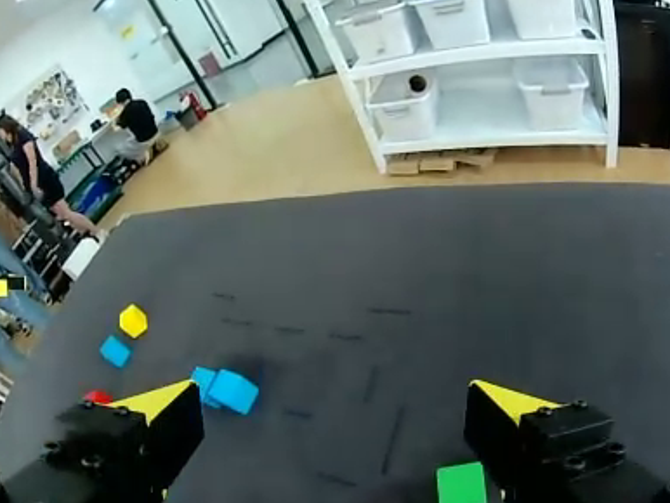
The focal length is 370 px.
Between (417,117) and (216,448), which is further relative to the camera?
(417,117)

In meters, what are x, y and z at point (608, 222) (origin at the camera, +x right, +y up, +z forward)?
(0.276, 0.031, 0.296)

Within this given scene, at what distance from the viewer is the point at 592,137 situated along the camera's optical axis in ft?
3.881

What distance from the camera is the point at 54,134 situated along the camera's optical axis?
3.025m

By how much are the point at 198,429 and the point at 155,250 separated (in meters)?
0.604

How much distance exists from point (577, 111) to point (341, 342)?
144.2cm

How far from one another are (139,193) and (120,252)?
9.645ft

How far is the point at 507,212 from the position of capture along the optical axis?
36.2cm

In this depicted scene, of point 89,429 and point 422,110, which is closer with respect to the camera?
point 89,429

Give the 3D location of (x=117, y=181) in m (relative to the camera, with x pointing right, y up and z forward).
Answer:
(-2.361, 0.769, 3.427)

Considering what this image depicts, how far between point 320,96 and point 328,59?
59.0 cm

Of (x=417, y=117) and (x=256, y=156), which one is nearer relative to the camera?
(x=417, y=117)

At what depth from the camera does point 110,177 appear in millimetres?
3353

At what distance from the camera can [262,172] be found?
2339mm

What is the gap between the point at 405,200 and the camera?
0.440 meters

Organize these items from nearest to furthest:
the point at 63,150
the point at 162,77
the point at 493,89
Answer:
the point at 493,89 < the point at 63,150 < the point at 162,77

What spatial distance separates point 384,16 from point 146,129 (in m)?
3.214

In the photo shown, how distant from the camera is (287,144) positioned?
2.475 m

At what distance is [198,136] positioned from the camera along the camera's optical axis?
11.757ft

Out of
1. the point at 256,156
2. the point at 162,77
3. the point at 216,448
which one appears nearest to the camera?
the point at 216,448

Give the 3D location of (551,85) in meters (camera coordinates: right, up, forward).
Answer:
(0.839, 0.657, 1.150)

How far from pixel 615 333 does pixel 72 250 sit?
2767mm

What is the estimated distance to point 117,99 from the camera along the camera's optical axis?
3383 millimetres
